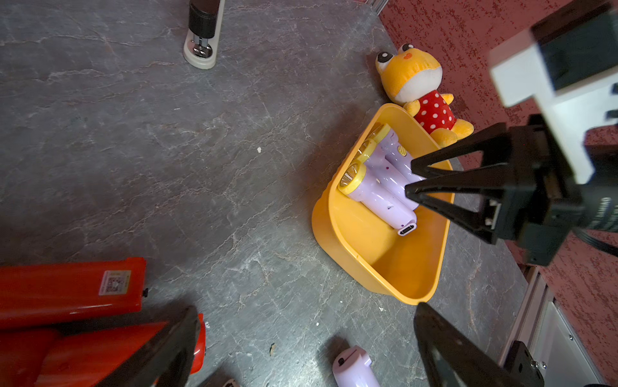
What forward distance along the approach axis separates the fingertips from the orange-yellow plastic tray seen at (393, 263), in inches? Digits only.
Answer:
6.4
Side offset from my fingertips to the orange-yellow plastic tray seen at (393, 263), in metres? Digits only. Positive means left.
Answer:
-0.120
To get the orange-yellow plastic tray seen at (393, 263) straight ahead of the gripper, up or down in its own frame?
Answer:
down
